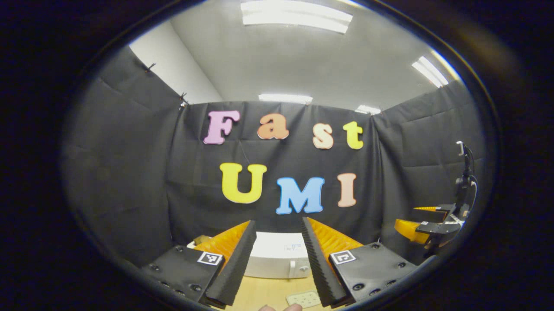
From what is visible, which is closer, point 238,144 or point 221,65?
point 238,144

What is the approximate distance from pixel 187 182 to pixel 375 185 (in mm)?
1620

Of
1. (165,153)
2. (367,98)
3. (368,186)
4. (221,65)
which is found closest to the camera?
(165,153)

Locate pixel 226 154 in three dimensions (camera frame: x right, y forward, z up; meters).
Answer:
(-0.399, 1.027, 0.041)

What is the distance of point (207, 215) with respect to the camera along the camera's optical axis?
2.939 ft

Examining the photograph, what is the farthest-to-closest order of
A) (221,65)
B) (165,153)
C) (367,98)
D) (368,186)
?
(367,98)
(221,65)
(368,186)
(165,153)

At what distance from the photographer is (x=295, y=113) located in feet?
3.55

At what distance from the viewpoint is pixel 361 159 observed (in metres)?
1.07

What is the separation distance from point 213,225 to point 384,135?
5.585 feet

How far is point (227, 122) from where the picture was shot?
106.7 cm

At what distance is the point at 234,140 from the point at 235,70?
2478 mm

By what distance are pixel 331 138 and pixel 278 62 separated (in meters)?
2.25

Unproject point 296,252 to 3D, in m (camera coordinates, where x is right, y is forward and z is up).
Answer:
(0.093, 0.527, -0.521)

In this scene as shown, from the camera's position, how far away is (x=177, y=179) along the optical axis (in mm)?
892

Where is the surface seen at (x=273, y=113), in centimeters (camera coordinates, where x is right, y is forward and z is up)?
(-2.9, 108.8, 42.9)

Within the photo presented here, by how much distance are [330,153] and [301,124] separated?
355 mm

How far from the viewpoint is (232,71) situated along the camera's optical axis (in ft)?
7.74

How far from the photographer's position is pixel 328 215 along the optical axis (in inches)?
39.44

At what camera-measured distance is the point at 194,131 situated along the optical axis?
102.5 centimetres

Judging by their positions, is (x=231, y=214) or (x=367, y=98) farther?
(x=367, y=98)

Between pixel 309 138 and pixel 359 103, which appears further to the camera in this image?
pixel 359 103

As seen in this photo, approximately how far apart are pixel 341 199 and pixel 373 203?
0.35 m

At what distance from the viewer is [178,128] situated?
3.240 feet
